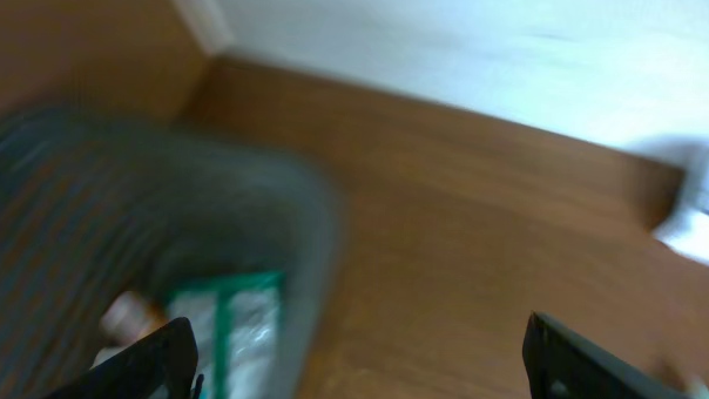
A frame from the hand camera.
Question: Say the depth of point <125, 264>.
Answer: 53.0 centimetres

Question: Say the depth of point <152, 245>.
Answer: 55.1 centimetres

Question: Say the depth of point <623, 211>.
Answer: 54.1 centimetres

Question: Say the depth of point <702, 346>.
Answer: 46.3 centimetres

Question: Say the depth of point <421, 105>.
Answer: 63.9 centimetres

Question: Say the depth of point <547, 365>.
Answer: 8.2 centimetres

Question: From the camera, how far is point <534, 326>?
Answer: 8.9 centimetres

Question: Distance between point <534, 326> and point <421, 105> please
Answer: 58.6 centimetres

